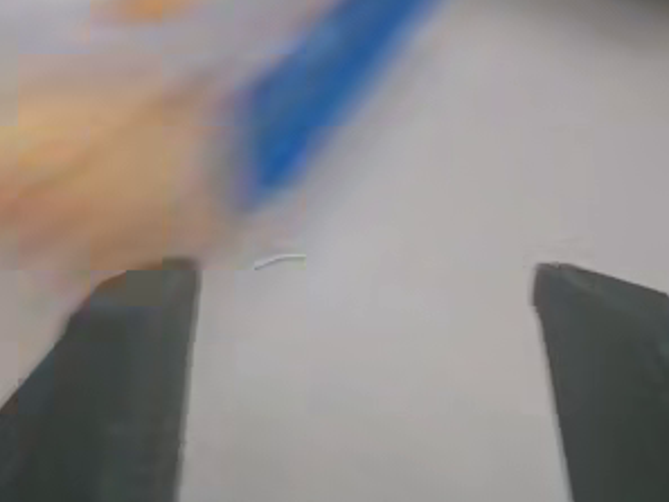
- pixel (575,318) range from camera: 3.6 inches
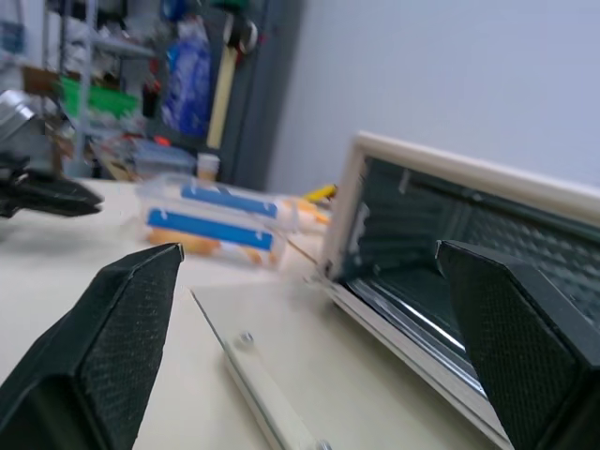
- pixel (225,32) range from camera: 42.9 inches
